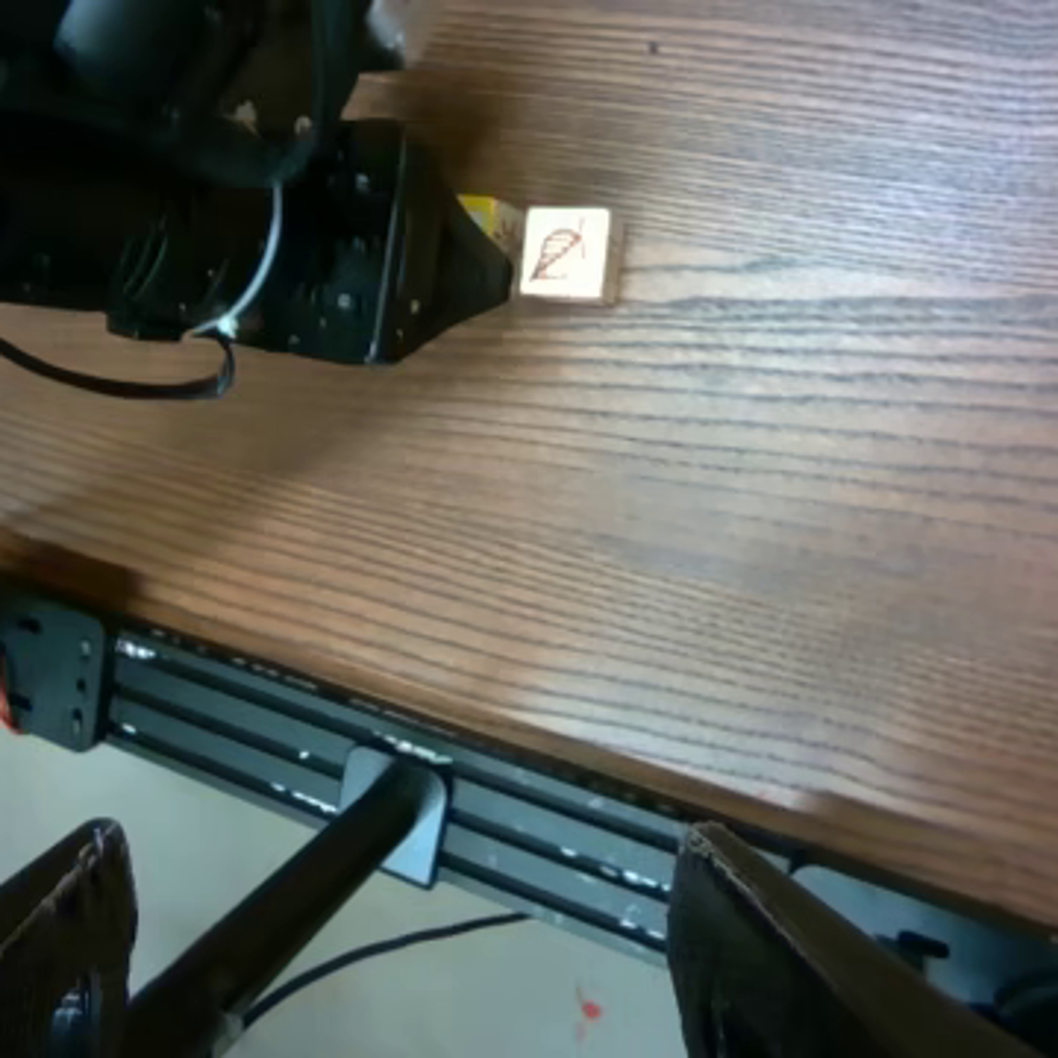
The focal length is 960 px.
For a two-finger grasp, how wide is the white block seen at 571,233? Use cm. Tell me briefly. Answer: Approximately 3.3 cm.
